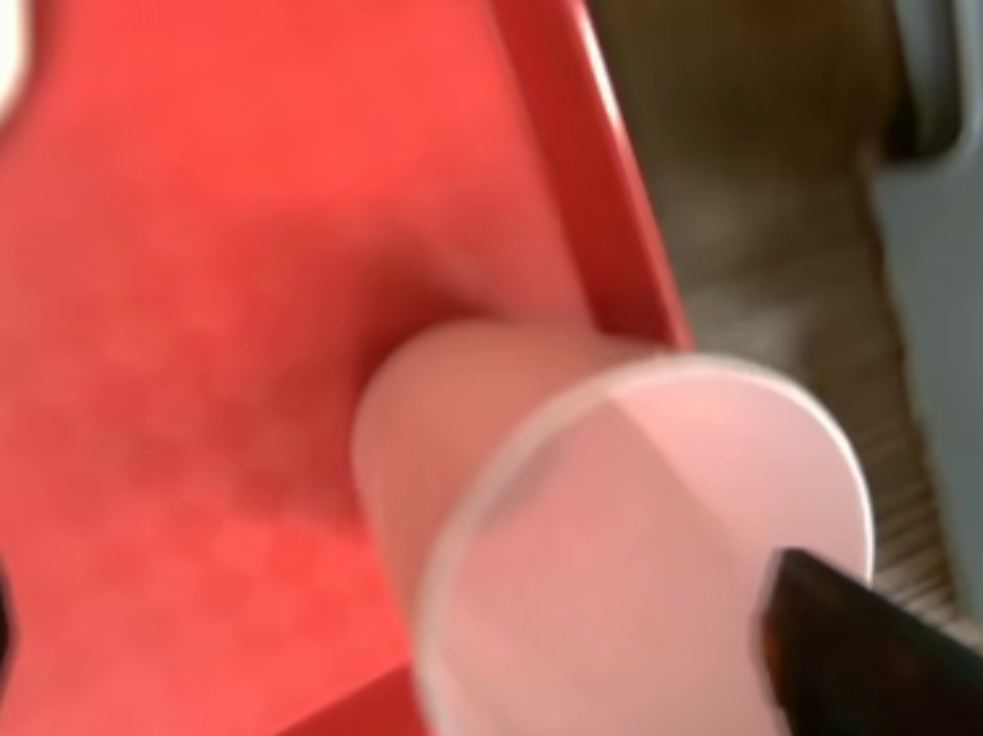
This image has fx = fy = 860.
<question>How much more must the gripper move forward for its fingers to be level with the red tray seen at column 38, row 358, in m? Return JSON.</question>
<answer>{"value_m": 0.080}</answer>
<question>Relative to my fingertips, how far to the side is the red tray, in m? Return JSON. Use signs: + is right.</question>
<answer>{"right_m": -0.072}</answer>
